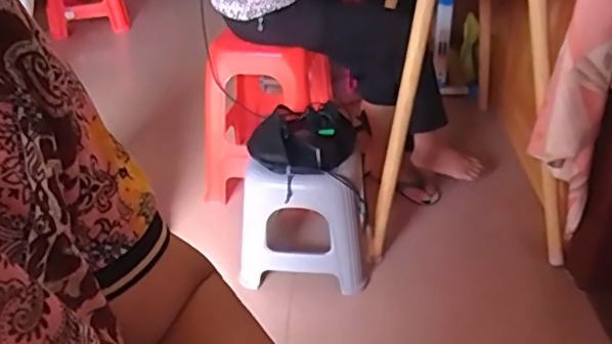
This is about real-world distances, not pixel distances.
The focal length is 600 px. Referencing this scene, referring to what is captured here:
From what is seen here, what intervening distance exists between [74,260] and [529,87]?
1901 mm

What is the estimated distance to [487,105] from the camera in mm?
2270

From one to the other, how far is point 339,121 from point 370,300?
0.516 metres

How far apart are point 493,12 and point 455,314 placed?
1.171 meters

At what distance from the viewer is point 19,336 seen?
20.4cm

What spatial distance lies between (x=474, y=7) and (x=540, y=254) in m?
1.114

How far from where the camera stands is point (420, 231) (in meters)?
1.748

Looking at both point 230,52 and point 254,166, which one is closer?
point 254,166

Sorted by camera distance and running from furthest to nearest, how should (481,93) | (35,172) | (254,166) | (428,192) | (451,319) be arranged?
(481,93), (428,192), (451,319), (254,166), (35,172)

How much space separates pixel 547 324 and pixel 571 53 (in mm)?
647

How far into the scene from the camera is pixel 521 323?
1.455 metres

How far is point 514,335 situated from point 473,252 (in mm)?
271

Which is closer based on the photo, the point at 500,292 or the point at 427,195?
the point at 500,292

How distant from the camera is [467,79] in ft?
7.681

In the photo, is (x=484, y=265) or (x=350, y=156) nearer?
(x=350, y=156)

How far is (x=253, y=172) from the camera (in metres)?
1.384

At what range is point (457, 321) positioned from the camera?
1523 millimetres

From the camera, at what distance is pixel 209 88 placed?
64.44 inches

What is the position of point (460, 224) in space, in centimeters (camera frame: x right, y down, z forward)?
(44.1, 15.1, 172.9)

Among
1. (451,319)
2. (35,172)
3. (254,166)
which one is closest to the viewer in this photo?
(35,172)

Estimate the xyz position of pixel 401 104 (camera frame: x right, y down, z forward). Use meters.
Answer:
(0.220, -0.154, 1.390)

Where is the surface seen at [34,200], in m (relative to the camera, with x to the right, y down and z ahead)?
(-0.097, 0.010, 0.215)

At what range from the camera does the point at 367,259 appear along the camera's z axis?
152.8 cm
